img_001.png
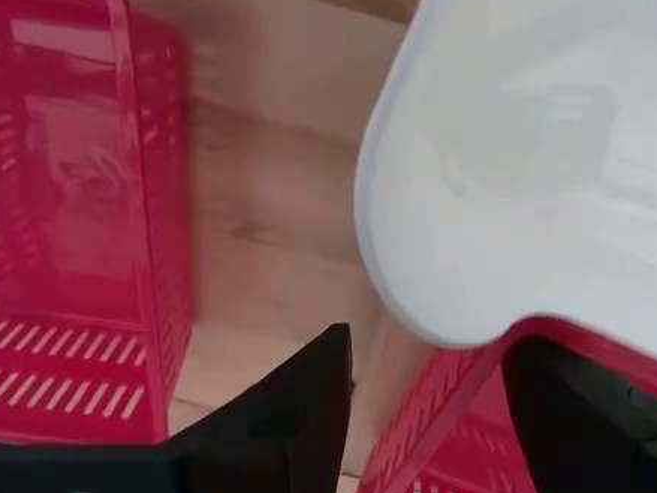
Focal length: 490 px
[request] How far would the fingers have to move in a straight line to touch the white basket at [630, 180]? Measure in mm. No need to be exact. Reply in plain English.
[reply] Straight-line range from the fingertips to the white basket at [630, 180]: 111 millimeters.
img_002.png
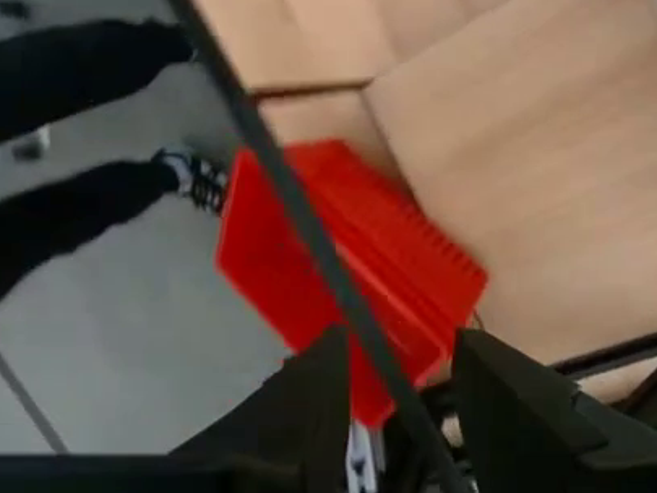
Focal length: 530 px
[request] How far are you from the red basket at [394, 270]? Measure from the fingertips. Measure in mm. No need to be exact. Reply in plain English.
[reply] Distance from the fingertips to the red basket at [394, 270]: 149 millimeters.
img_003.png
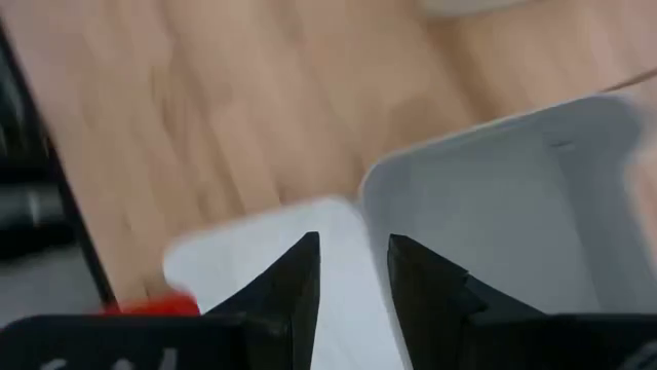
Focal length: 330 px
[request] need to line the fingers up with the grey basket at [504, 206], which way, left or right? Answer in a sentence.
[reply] To line up with the grey basket at [504, 206], the gripper must shift right.
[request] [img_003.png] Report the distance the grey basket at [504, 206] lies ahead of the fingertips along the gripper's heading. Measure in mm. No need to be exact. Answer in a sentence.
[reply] Ignoring sideways offset, the grey basket at [504, 206] is ahead of the fingertips along the gripper's pointing direction by 182 millimeters.
